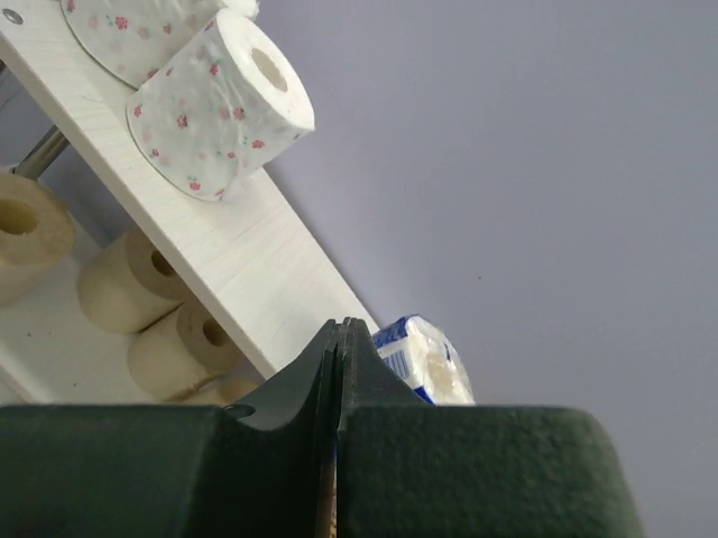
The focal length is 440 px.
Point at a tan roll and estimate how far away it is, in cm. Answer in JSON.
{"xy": [128, 288], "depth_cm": 51.9}
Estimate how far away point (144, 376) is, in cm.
56.0
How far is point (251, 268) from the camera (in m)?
0.409
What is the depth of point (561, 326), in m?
0.503
